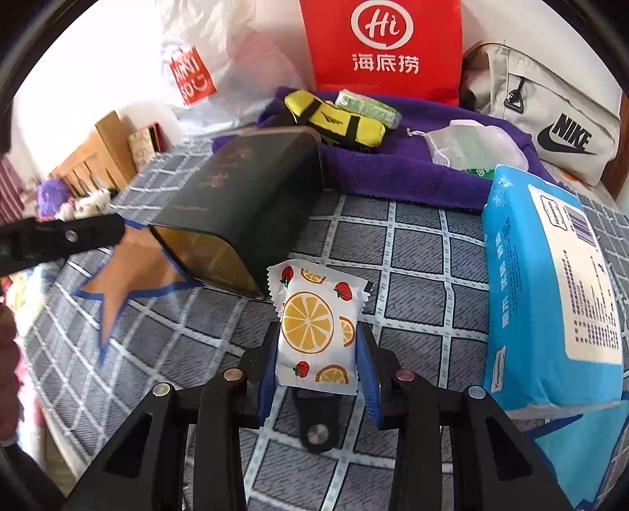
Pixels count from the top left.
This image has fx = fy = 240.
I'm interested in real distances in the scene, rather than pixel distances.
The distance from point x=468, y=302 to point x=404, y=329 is five centimetres.
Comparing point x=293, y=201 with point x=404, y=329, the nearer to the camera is point x=404, y=329.
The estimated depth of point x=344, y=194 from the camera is twenty centimetres.
